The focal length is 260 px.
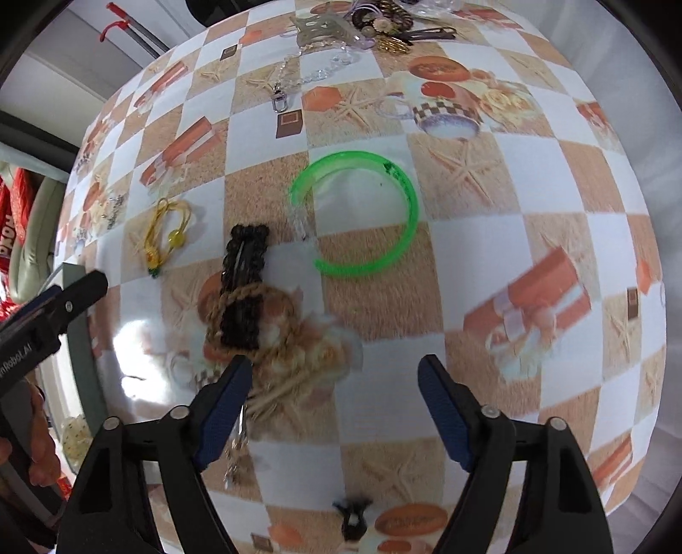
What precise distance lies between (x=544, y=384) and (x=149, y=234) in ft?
1.023

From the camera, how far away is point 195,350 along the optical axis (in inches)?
6.52

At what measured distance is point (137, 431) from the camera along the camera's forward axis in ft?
0.195

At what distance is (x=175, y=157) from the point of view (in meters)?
0.185

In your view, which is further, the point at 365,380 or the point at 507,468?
the point at 365,380

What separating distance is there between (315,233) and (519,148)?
0.158 metres

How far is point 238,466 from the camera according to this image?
15.4cm

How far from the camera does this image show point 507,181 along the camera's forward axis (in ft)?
0.435

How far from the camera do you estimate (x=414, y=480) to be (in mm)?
132

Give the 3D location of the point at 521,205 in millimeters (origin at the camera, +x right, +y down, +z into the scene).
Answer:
(119, -55, 130)

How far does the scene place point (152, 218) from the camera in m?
0.185

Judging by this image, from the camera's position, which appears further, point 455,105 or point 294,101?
point 294,101

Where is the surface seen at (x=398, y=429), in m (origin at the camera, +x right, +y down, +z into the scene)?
(0.038, 0.082, 0.137)

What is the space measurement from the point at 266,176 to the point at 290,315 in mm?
95

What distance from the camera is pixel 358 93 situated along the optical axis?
15.5 cm

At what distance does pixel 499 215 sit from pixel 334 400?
5.91 inches

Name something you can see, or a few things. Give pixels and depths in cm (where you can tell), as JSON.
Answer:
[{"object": "clear chain", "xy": [317, 75]}, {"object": "small black clip", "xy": [353, 517], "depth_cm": 13.5}, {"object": "yellow bracelet", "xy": [166, 232]}, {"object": "green bangle", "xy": [362, 212]}, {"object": "tan rope bracelet", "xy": [277, 345]}]

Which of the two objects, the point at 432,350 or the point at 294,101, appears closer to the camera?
the point at 432,350
